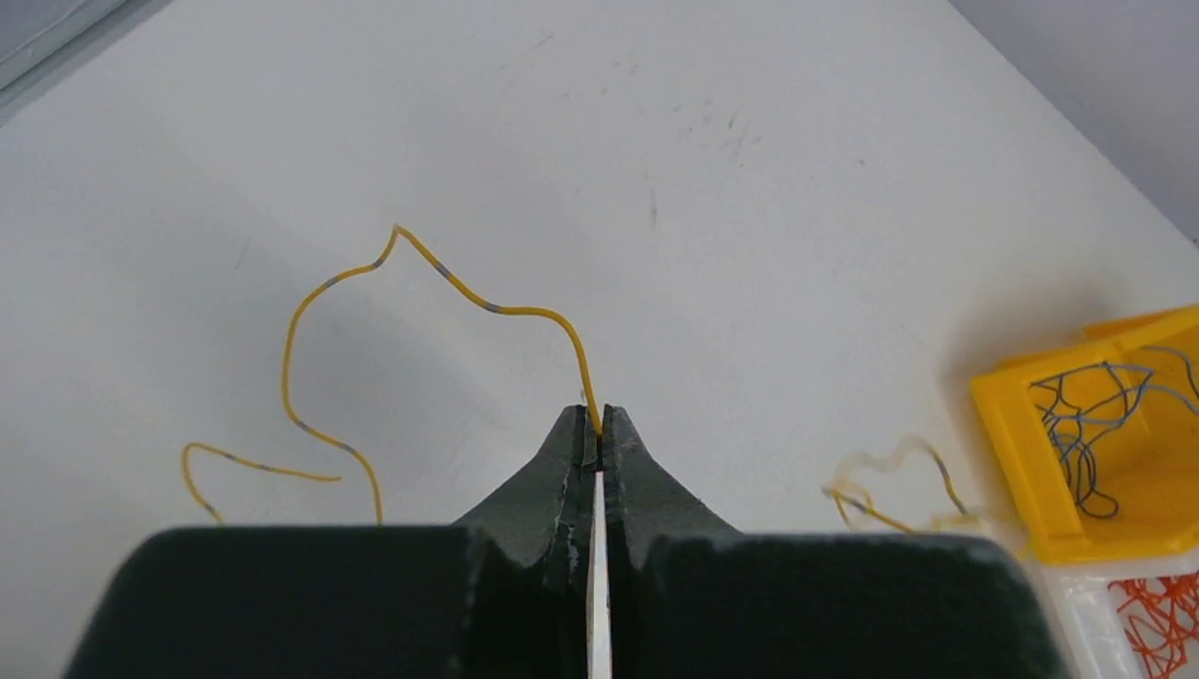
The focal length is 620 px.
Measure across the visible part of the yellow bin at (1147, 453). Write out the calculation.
Actual span ≈ 12.2 cm
Edges: (1083, 342), (1126, 558)
Apparent span = √((1126 - 1083)² + (558 - 342)²) = 220 px
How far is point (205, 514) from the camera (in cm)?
26.6
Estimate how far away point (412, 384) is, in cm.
30.1
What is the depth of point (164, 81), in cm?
29.5
